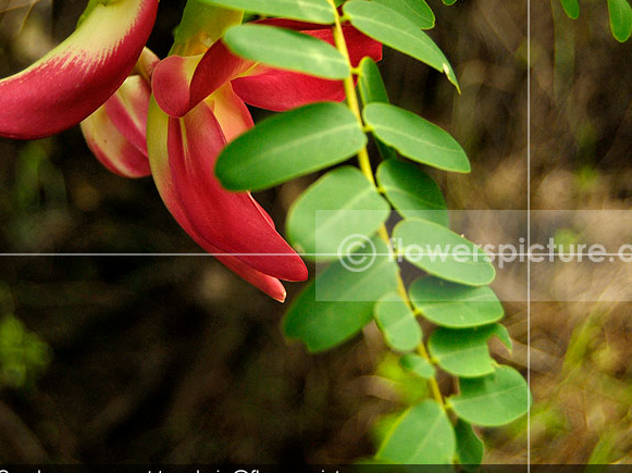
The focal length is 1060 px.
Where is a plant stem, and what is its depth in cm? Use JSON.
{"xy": [371, 178], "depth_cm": 19.7}
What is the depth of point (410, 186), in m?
0.201
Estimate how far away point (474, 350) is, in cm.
20.4
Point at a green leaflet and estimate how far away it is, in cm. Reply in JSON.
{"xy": [289, 146], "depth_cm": 18.9}
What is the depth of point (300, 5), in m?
0.208
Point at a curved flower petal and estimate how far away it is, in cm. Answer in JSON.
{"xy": [60, 75], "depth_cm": 22.4}
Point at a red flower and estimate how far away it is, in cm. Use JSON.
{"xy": [207, 131], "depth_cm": 23.7}
